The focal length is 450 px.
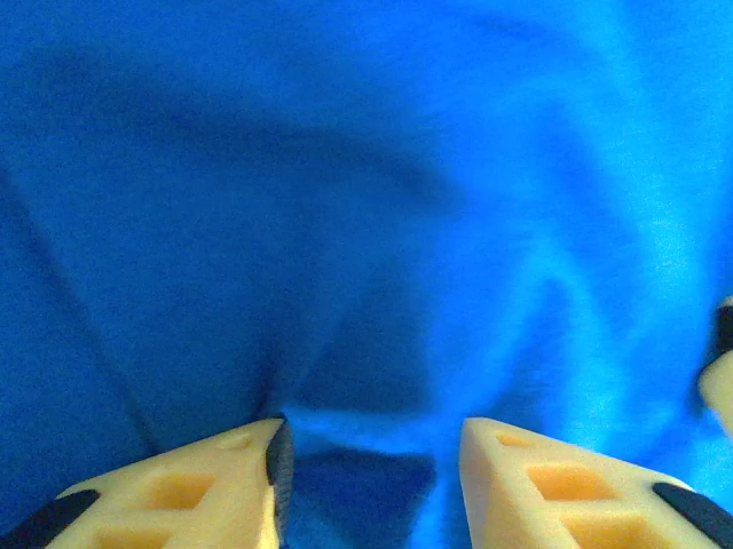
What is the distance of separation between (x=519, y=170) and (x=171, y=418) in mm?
80

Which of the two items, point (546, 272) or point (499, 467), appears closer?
point (499, 467)

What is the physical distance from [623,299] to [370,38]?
8.5 centimetres

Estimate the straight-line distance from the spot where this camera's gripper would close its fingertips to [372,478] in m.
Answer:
0.011

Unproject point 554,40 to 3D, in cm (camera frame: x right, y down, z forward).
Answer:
(3.6, -4.4, 8.5)

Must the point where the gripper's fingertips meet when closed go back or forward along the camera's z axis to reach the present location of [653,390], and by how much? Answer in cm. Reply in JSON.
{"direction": "forward", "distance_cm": 2.6}

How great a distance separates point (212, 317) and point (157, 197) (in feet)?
0.068

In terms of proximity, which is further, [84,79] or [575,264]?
[575,264]

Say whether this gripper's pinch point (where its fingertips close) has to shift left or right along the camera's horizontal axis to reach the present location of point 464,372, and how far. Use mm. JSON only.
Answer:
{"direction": "right", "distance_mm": 19}

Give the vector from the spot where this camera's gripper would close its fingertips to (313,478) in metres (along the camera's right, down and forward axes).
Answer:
(-0.013, 0.008, 0.000)

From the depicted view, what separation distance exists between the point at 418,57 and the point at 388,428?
0.072m

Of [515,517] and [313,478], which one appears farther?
[313,478]

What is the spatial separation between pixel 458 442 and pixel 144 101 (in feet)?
0.299

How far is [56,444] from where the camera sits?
0.068 m

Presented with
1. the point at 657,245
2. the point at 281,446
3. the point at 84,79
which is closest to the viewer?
the point at 84,79

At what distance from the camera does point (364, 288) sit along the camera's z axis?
0.084 metres

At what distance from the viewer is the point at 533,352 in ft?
0.340

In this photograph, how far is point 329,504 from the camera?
3.75 inches

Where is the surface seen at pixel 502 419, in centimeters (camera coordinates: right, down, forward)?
(3.2, 3.4, 10.6)

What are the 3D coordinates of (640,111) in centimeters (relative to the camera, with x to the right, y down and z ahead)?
(6.0, -3.5, 9.7)

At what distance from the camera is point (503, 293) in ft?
0.314

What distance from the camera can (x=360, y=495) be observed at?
0.097 meters

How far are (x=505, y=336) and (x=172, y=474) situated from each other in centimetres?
7.0

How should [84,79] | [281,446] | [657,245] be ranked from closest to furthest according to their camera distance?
[84,79]
[281,446]
[657,245]

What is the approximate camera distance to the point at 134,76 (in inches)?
2.38

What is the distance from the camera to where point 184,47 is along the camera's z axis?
62mm

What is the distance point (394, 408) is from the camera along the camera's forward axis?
0.306ft
